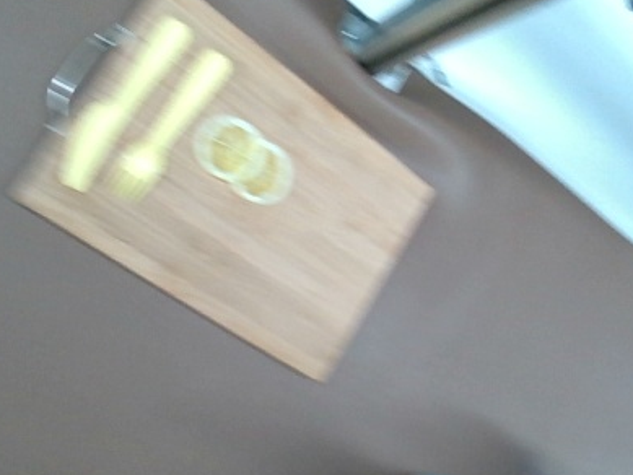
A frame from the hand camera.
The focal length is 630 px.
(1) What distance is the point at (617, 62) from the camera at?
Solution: 81.3 centimeters
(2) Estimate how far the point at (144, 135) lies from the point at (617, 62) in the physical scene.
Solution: 60.2 centimeters
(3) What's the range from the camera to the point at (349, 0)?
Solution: 65.6 centimeters
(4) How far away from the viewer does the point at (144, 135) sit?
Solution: 56.6 centimeters
